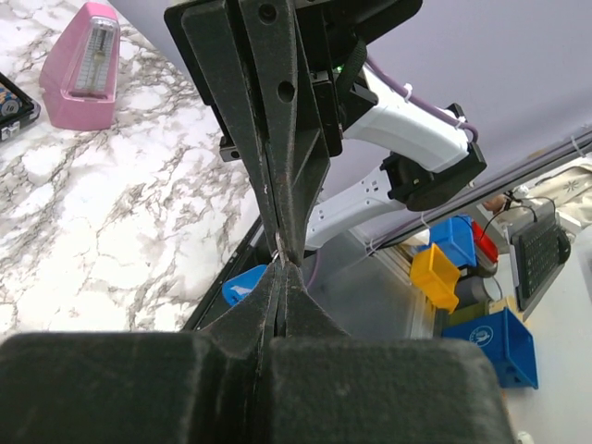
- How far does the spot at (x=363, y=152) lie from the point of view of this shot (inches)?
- That's 33.9 inches.
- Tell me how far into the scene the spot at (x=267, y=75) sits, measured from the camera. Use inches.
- The depth is 6.5 inches.
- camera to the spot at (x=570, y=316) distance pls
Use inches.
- Roughly 87.1 inches from the viewpoint.
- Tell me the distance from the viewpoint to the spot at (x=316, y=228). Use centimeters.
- It's roughly 59.3 centimeters from the lens.
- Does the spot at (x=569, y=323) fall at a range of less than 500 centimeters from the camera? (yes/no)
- yes
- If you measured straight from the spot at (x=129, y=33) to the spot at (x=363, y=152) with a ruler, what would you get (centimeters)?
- I'd say 58.2 centimeters.
